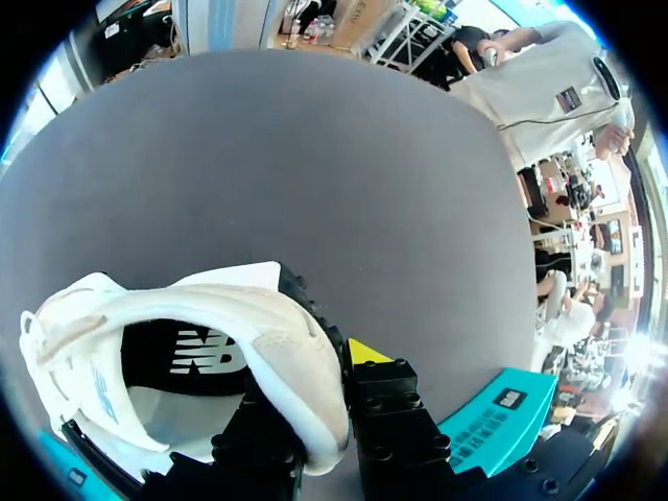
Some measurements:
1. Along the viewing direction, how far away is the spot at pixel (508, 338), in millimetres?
335 millimetres
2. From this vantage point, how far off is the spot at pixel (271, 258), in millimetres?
201 millimetres
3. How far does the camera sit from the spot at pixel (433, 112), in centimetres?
32.5 centimetres
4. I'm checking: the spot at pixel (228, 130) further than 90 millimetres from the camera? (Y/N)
Y
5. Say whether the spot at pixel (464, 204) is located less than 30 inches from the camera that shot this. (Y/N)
Y
